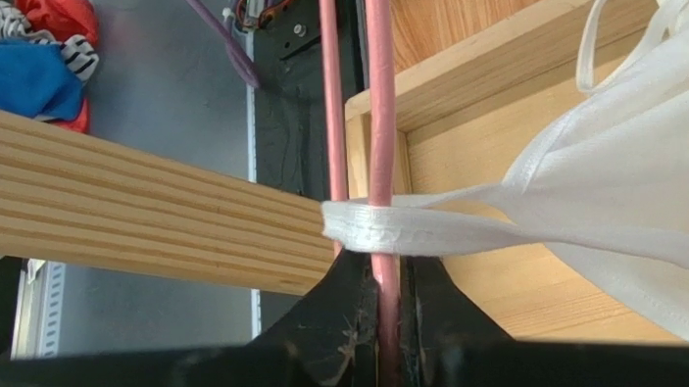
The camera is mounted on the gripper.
[request] Does the spot at pixel (153,21) appear closer to the camera than the spot at pixel (294,165) in this picture? Return a boolean.
[reply] false
[request] From this vantage point, how far off is the spot at pixel (293,104), in mm? Leave out the unit.
[reply] 540
[request] depth from camera for the spot at pixel (133,261)
Report lengths in mm. Leave out the unit.
[reply] 245
[request] Of the spot at pixel (312,147) and the spot at pixel (294,206), which is a longer way from the camera?
[reply] spot at pixel (312,147)
[request] Determine whether the spot at pixel (563,321) is positioned at a distance of less than 200 millimetres from the camera. Return a boolean.
[reply] false
